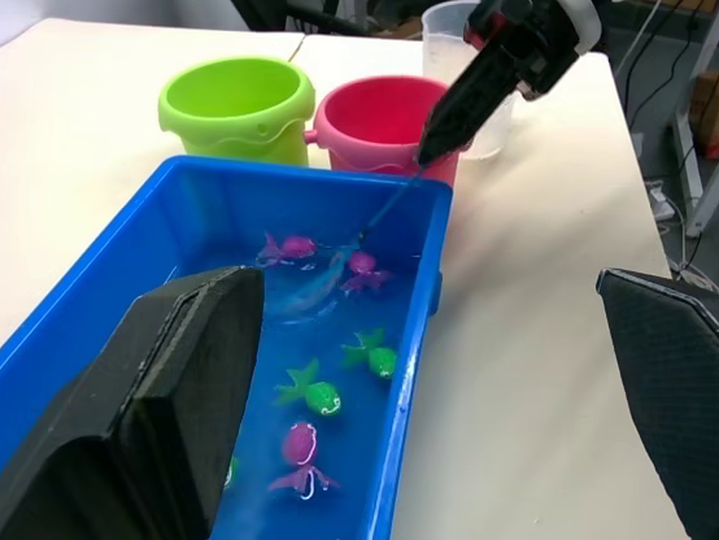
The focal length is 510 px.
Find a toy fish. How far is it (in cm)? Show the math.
Pixel: (301, 440)
Edge pixels: (284, 440), (308, 499)
Size in the image = sqrt((308 - 284)^2 + (499 - 440)^2) = 64 px
Physical size: about 3.0 cm
Distance = focal length * physical size / size in the image = 510 * 3.0 / 64 = 23.9 cm
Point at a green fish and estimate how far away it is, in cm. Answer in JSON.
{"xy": [321, 396], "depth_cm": 25.6}
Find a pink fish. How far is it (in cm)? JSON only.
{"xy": [299, 247], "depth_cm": 33.9}
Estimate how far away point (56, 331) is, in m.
0.241
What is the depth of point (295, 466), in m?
0.237
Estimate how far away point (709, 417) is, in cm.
6.6
